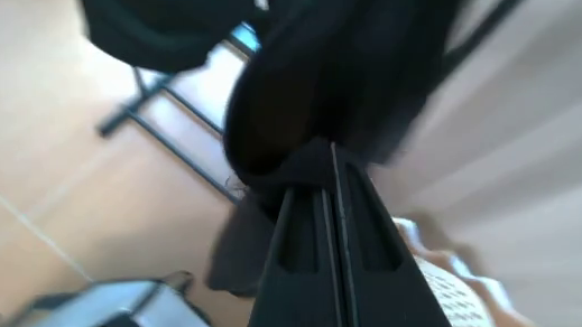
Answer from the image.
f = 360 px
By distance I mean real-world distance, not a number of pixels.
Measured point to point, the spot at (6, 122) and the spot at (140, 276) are seventy centimetres apart.
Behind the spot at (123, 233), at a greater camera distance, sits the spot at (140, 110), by nineteen centimetres.
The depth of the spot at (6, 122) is one hundred twenty-five centimetres.
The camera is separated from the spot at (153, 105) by one hundred forty centimetres.
